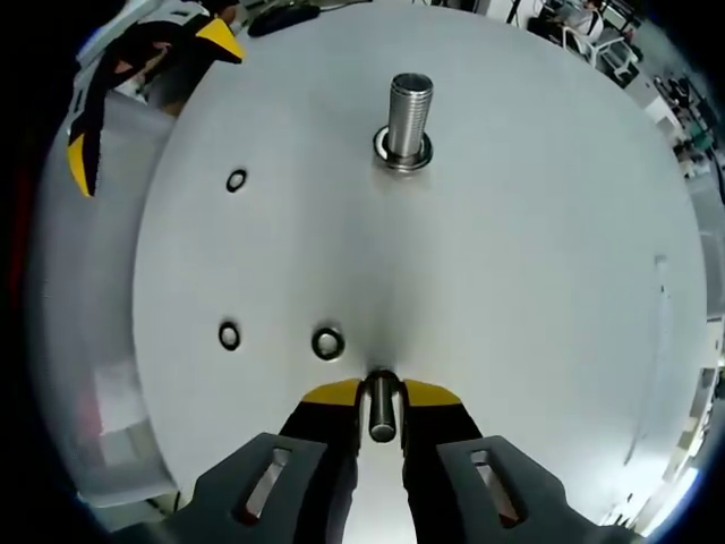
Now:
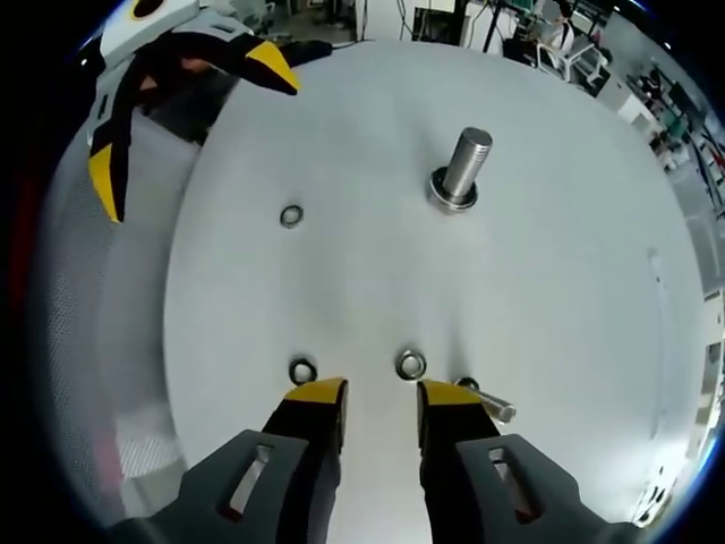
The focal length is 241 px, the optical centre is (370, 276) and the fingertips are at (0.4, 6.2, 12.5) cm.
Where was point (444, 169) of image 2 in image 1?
[388, 127]
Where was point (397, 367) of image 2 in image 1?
[313, 343]
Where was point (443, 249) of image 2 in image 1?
[381, 217]
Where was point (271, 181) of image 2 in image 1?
[226, 149]
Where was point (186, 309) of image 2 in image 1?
[150, 273]
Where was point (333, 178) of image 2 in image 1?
[281, 142]
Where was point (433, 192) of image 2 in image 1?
[379, 154]
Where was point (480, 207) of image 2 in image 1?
[435, 172]
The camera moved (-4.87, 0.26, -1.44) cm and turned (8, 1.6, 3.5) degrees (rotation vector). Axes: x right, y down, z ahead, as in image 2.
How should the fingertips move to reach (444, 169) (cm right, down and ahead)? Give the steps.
Match in image 1: (388, 127)
Lens distortion: too large to triangulate
Depth by eye: about 15.8 cm
Right of the camera: about 5.4 cm
Down from the camera: about -7.8 cm
Offset = (right, down, depth) - fingertips = (5.4, -7.8, 15.8) - (0.4, 6.2, 12.5) = (5.0, -14.0, 3.3) cm
Would the fingertips close on that exact spot? no
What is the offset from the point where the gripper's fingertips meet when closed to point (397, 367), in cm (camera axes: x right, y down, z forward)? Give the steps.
Match in image 1: (313, 343)
Lens distortion: small
Without the rotation = (313, 343) rotated by (-8, -1.6, -3.5) degrees = (308, 385)
Shift in x = 308 - 397 = -89 px
Pixels from centre = 308 - 370 = -62 px
Depth = (focal length * move right - pixels from centre * move ahead) / shift = (241 * (-4.87) - (-62) * (-1.44)) / (-89) = (-1173.67 - 89.28) / (-89) = -1262.95 / (-89) = 14.2 cm
Right of the camera: about 1.7 cm
Down from the camera: about 5.7 cm
Offset = (right, down, depth) - fingertips = (1.7, 5.7, 14.2) - (0.4, 6.2, 12.5) = (1.3, -0.5, 1.7) cm
Would the fingertips close on that exact spot? no
